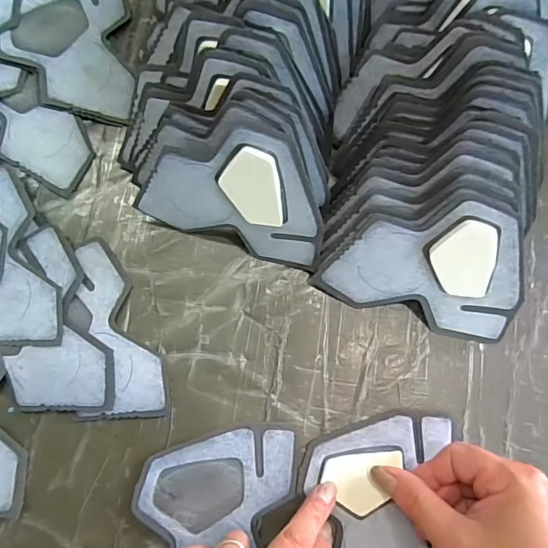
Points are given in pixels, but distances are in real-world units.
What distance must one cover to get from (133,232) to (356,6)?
212 millimetres

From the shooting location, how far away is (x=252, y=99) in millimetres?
246

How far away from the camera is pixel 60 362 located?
0.954 ft

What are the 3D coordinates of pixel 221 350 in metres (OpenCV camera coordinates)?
(-0.037, 0.054, 0.307)

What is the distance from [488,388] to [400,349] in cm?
6.5

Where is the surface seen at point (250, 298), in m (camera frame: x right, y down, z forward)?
(-0.017, 0.018, 0.315)

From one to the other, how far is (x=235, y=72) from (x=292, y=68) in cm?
4.0

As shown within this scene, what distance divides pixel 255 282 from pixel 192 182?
8.3 cm

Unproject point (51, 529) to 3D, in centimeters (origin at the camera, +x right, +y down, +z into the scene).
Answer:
(-14.2, 16.3, 27.3)

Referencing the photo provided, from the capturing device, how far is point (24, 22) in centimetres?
33.9

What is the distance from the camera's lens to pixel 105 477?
283mm

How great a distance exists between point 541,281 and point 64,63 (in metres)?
0.387

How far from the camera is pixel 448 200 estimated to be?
26.0cm

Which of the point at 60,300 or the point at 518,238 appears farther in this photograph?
the point at 60,300

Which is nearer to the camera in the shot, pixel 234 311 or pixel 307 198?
pixel 307 198

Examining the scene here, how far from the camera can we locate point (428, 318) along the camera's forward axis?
309 mm

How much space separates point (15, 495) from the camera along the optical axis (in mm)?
276

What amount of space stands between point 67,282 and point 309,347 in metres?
0.174

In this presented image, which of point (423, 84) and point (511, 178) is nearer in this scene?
point (511, 178)

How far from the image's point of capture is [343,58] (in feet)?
1.022

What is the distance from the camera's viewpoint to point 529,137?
25.8cm
